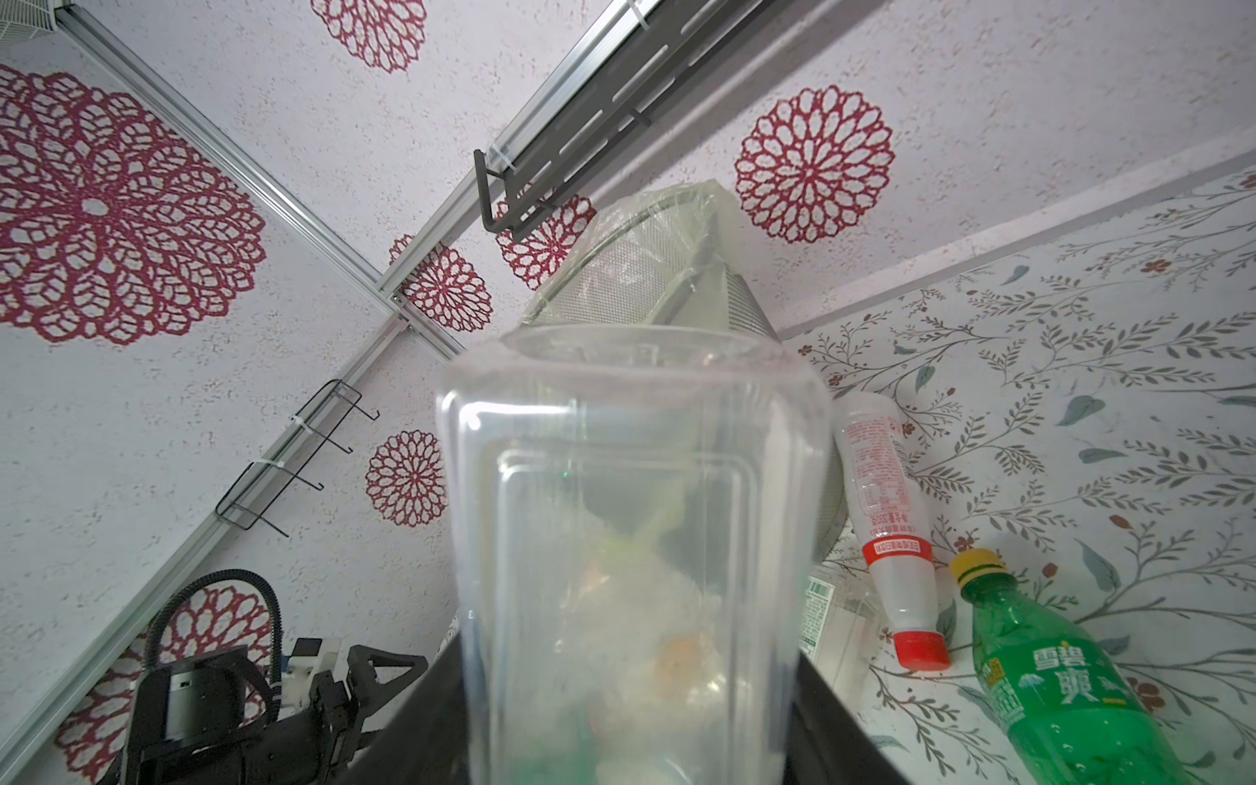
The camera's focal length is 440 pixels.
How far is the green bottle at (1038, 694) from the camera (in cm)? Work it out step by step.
Physical span ≈ 6.1 cm
Edge pixels: (1000, 721), (1102, 650)
Span in pixels = √((1102 - 1000)² + (721 - 650)²) = 124 px
Depth = focal length · physical span / span in pixels = 440 · 6.1 / 124 = 21.6 cm
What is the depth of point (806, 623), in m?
0.31
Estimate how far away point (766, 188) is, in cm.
54.2
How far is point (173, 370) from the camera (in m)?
0.63
